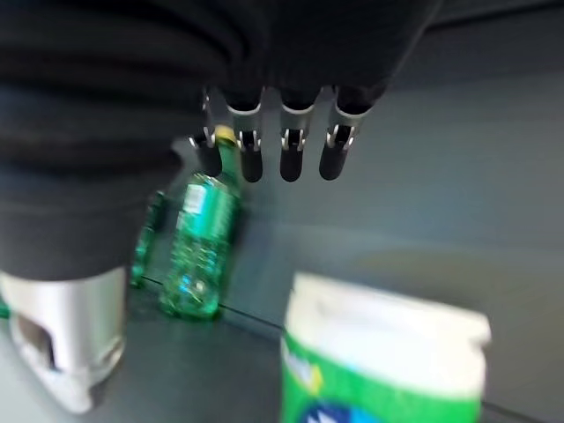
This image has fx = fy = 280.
The estimated depth of pixel (27, 248) from the camera is 6.3 cm.
The distance from the camera to pixel (144, 389) is 15.1 cm.
Looking through the camera, pixel (235, 86) is about 6.9 cm away.
The 3D distance between pixel (144, 389) and pixel (41, 215) comes to 13.1 cm.
The camera sees pixel (41, 215) at a depth of 5.8 cm.
In this image, the depth of pixel (372, 79) is roughly 7.2 cm.
The camera sees pixel (293, 59) at a depth of 6.4 cm.
The real-world distance between pixel (151, 189) and pixel (235, 86) is approximately 3.3 cm.
